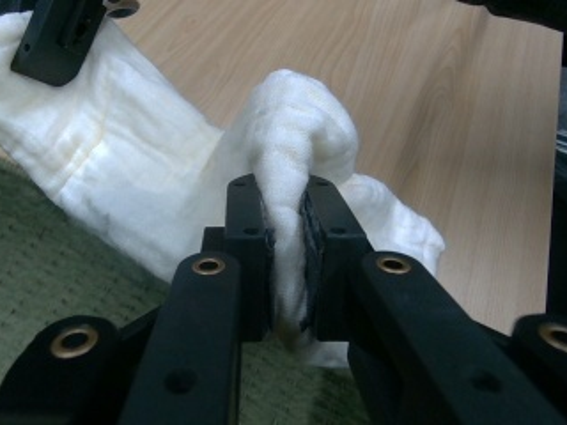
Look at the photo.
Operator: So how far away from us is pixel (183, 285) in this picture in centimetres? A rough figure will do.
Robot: Approximately 7 cm.
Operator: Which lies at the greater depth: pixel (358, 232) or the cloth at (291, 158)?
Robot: The cloth at (291, 158).
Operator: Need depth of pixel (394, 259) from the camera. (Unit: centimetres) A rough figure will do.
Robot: Approximately 8 cm.
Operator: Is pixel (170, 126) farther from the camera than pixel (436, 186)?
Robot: Nope.
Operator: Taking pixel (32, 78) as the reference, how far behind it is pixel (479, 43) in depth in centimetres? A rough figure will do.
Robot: Approximately 34 cm.
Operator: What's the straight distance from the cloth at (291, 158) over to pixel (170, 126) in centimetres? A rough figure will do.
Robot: Approximately 8 cm.
